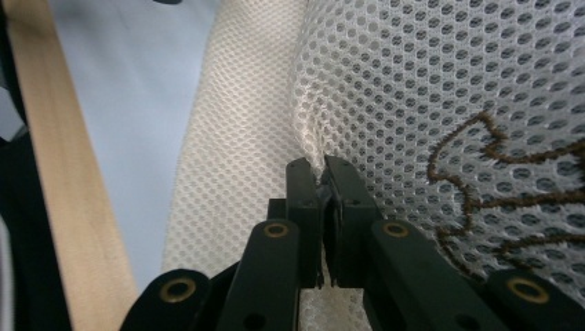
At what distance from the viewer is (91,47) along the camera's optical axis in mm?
196

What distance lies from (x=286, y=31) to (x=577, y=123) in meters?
0.146

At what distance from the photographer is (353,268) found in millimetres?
79

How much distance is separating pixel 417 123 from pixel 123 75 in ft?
0.582

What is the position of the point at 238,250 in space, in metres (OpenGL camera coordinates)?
(-0.021, -0.033, -0.117)

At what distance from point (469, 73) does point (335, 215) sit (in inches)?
2.03

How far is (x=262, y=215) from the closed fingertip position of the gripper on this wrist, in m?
0.027

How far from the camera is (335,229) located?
0.082 meters

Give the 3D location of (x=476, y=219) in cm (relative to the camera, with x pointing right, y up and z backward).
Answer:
(4.8, -1.4, -7.7)

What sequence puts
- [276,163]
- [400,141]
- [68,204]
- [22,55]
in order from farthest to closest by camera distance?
[22,55] > [68,204] > [276,163] > [400,141]

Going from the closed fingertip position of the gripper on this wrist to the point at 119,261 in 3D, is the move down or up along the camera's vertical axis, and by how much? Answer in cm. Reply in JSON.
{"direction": "down", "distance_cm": 4.4}

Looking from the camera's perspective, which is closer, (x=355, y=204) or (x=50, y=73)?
(x=355, y=204)

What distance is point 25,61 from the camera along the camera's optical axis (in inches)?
7.98

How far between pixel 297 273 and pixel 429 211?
0.048 meters

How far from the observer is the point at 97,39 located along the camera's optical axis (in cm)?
19.8

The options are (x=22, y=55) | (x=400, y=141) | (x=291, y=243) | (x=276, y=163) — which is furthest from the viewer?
(x=22, y=55)

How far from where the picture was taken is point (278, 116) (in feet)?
0.509

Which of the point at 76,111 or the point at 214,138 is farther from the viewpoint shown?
the point at 76,111

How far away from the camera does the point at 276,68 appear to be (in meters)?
0.166

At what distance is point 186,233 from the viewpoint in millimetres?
136

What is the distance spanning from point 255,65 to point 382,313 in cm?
14.1

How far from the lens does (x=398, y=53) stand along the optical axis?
0.087 meters

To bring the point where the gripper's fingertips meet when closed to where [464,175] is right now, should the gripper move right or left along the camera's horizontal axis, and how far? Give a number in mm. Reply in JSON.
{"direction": "right", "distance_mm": 37}

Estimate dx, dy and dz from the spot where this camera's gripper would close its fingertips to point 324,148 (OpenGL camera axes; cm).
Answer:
(0.4, 1.3, -0.7)

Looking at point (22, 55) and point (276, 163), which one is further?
point (22, 55)

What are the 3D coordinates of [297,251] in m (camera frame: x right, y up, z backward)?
(0.001, -0.019, -0.064)

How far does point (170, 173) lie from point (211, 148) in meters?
0.029
